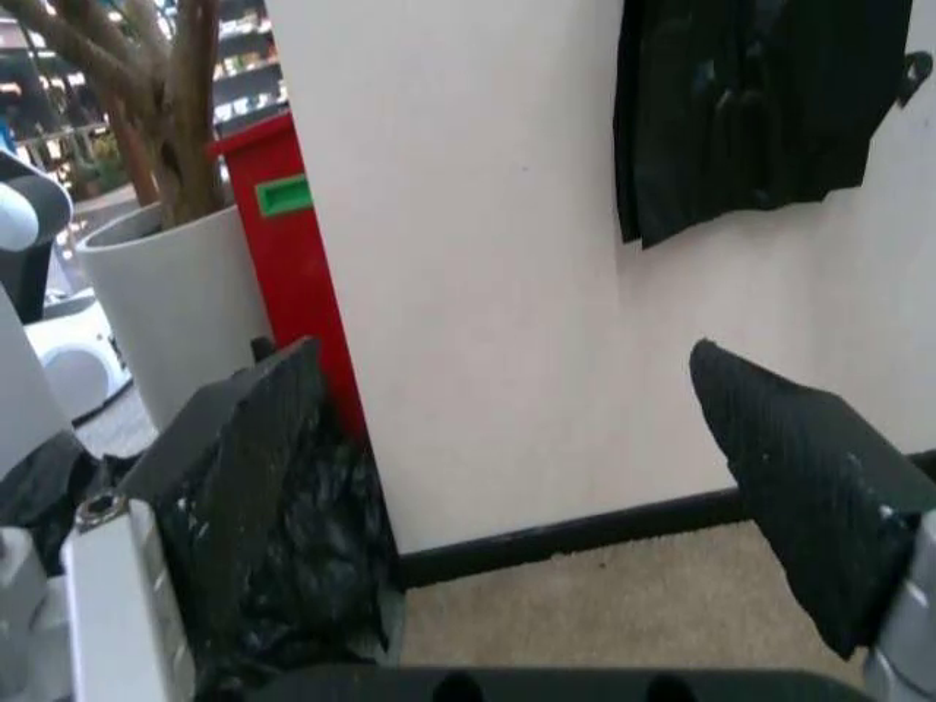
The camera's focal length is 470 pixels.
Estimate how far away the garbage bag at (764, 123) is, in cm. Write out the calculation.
True span ≈ 29.7 cm
Endpoints: (614, 123), (878, 123)
Span in the image = 878 - 614 = 264 px
Distance = focal length × true span / span in the image = 470 × 29.7 / 264 = 52.9 cm
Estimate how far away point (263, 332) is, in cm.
87.7
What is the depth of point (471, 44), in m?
0.550
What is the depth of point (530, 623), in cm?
73.0
